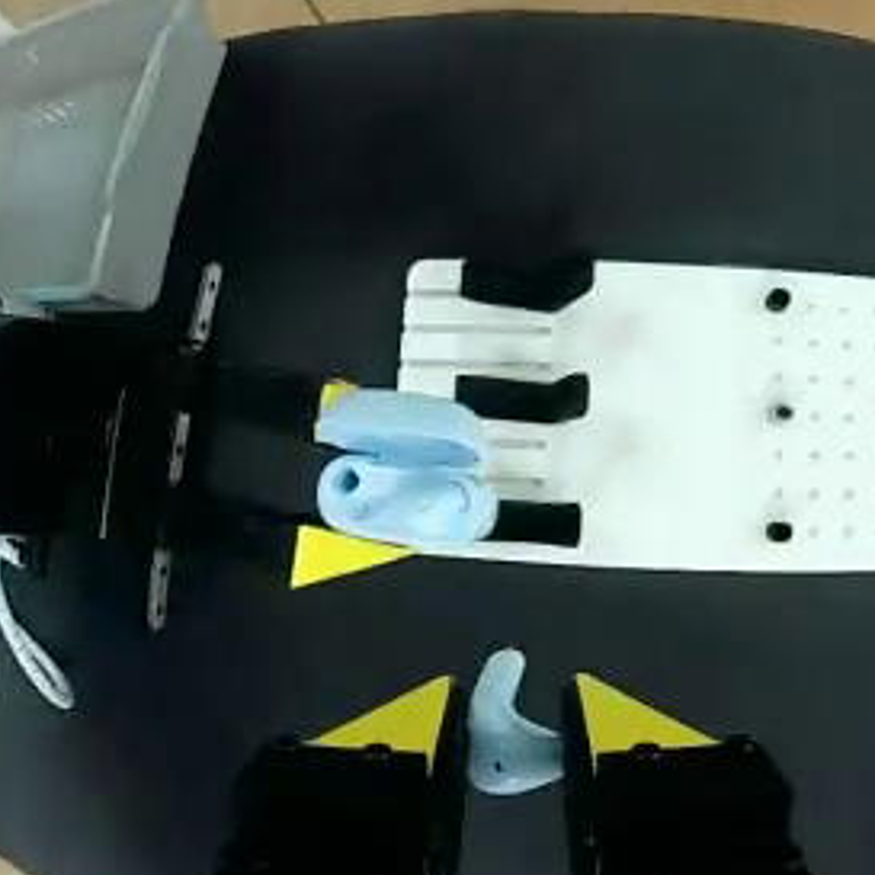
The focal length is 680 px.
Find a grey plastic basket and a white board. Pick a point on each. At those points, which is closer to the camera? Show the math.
Grey plastic basket: at (33, 187), depth ≈ 42.2 cm
White board: at (738, 421), depth ≈ 33.5 cm
Comparison: 33.5 < 42.2
Answer: white board
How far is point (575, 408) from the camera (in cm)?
31.0
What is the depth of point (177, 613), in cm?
36.1
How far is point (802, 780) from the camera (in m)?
0.315
